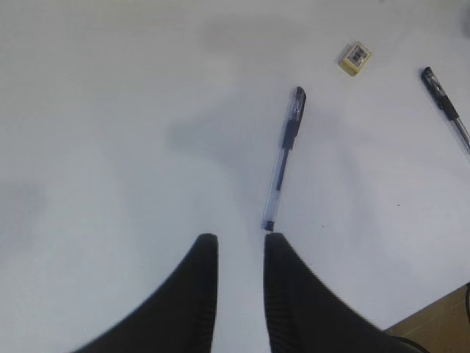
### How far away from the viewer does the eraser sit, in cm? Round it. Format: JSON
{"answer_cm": 39}

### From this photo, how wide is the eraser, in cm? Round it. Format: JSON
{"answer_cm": 3}

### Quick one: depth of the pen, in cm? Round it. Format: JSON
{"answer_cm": 35}

